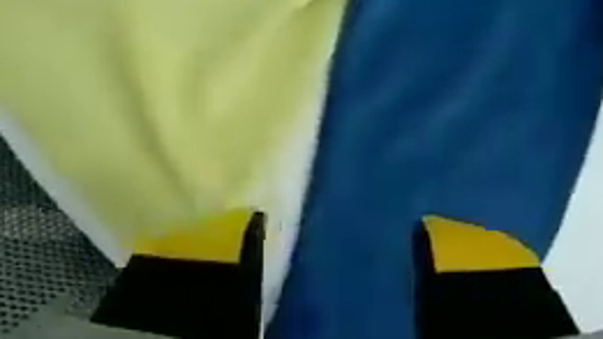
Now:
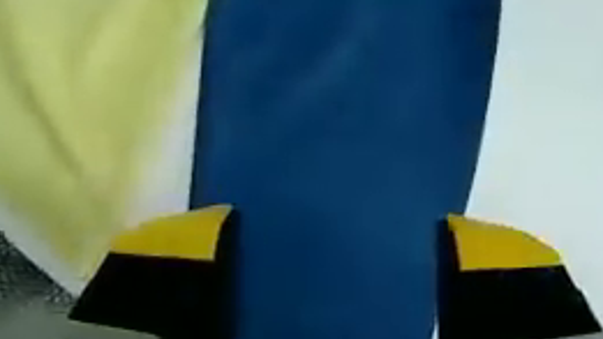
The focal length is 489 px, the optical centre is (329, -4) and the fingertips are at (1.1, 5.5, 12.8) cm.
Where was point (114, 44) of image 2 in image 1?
[237, 74]
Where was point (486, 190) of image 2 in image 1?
[571, 229]
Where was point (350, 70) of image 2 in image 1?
[467, 112]
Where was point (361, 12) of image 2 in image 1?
[485, 57]
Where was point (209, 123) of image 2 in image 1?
[327, 157]
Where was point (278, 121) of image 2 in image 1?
[394, 156]
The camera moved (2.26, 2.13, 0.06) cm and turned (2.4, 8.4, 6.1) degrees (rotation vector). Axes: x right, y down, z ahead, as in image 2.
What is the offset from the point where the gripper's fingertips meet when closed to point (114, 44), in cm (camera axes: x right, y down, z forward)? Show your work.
In image 1: (237, 74)
Lens distortion: large, but it has little effect on this depth
Corrected for the turn = (237, 74) rotated by (-2.4, -8.4, -6.1) degrees = (170, 112)
Parallax in y = 112 − 44 = 68 px
Pixels from centre = 112 − (-4) = 116 px
Depth = (focal length × move down − pixels from centre × move ahead) ÷ parallax = (489 × 2.13 − 116 × 0.06) ÷ 68 = (1041.57 − 6.96) ÷ 68 = 1034.61 ÷ 68 = 15.2 cm
Right of the camera ≈ -7.1 cm
Down from the camera ≈ 1.6 cm
Offset = (right, down, depth) − fingertips = (-7.1, 1.6, 15.2) − (1.1, 5.5, 12.8) = (-8.2, -3.9, 2.4) cm
Is that point where the fingertips would close? no
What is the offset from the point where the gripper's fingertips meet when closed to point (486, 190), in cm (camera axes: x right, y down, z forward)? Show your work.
In image 1: (571, 229)
Lens distortion: too large to triangulate
Estimated depth ≈ 16.0 cm
Right of the camera ≈ 5.7 cm
Down from the camera ≈ 7.0 cm
Offset = (right, down, depth) − fingertips = (5.7, 7.0, 16.0) − (1.1, 5.5, 12.8) = (4.6, 1.5, 3.2) cm
Is that point where the fingertips would close? no
